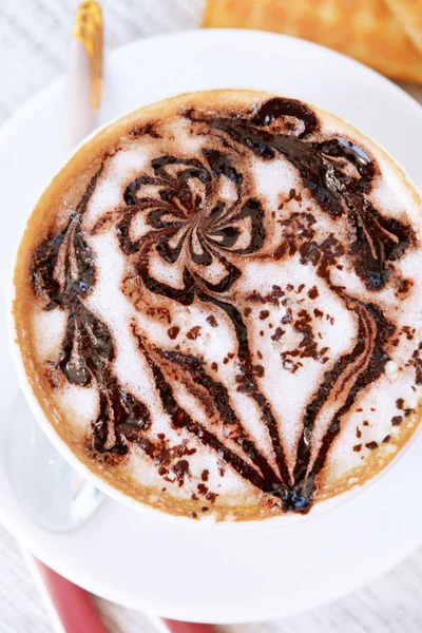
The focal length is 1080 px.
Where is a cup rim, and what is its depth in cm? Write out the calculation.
Location: (98, 479)
Edge pixels: (10, 267), (256, 530)
Apparent size = √((256 - 10)² + (530 - 267)²) = 360 px
Actual size ≈ 8.4 cm
Distance from the camera = focal length · actual size / apparent size = 1080 · 8.4 / 360 = 25.2 cm
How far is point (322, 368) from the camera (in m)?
0.257
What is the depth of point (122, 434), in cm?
25.5
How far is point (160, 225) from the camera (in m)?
0.255
